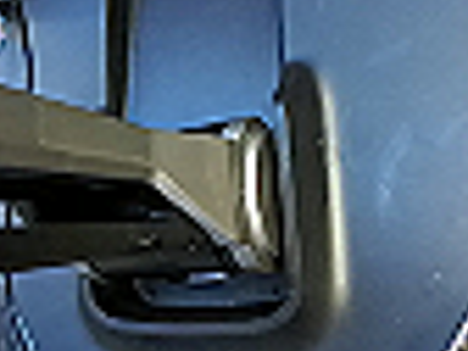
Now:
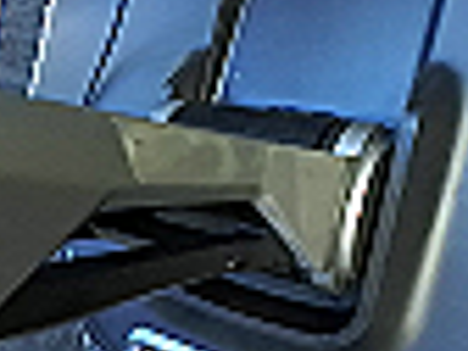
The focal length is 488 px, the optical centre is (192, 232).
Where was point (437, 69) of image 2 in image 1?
[292, 66]
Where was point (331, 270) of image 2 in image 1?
[249, 244]
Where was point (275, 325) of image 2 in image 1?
[222, 324]
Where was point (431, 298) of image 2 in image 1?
[349, 254]
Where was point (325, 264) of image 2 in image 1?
[241, 237]
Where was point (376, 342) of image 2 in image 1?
[315, 309]
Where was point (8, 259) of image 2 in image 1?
out of view
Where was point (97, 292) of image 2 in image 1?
[8, 248]
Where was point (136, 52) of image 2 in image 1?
hidden
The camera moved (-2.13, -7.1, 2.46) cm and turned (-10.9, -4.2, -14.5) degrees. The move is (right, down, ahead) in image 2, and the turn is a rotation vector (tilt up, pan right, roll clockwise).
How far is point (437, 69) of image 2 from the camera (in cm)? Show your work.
In image 1: (292, 66)
Lens distortion: small
Without the rotation = (292, 66) rotated by (10.9, 4.2, 14.5) degrees = (395, -10)
Parallax in y = -10 - 69 = -79 px
Pixels from centre = -10 - 232 = -242 px
Depth = (focal length · move down - pixels from centre · move ahead) / parallax = (488 · (-7.1) - (-242) · 2.46) / (-79) = (-3464.8 - (-595.32)) / (-79) = -2869.48 / (-79) = 36.3 cm
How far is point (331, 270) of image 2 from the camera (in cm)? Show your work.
In image 1: (249, 244)
Lens distortion: small
Without the rotation = (249, 244) rotated by (10.9, 4.2, 14.5) degrees = (293, 170)
Parallax in y = 170 - 270 = -100 px
Pixels from centre = 170 - 232 = -62 px
Depth = (focal length · move down - pixels from centre · move ahead) / parallax = (488 · (-7.1) - (-62) · 2.46) / (-100) = (-3464.8 - (-152.52)) / (-100) = -3312.28 / (-100) = 33.1 cm
